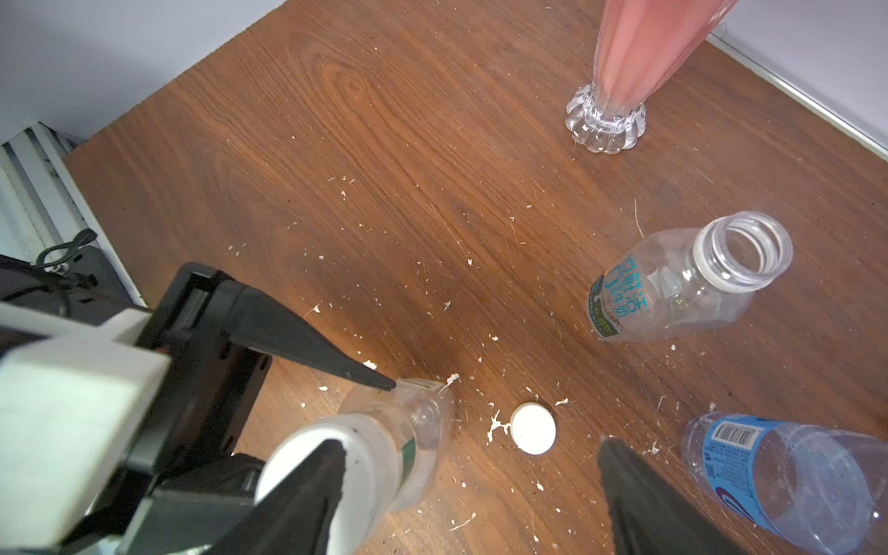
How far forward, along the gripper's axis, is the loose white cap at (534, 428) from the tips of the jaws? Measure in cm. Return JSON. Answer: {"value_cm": 14.0}
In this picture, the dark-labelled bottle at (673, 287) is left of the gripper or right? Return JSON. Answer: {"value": "right"}
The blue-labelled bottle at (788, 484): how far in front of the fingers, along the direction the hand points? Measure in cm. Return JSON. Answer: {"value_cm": 4.7}
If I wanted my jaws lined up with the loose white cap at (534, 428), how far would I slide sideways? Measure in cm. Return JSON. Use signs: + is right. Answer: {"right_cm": 6.8}
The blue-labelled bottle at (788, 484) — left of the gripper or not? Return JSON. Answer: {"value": false}
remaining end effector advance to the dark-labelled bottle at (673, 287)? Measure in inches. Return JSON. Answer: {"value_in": 4.3}
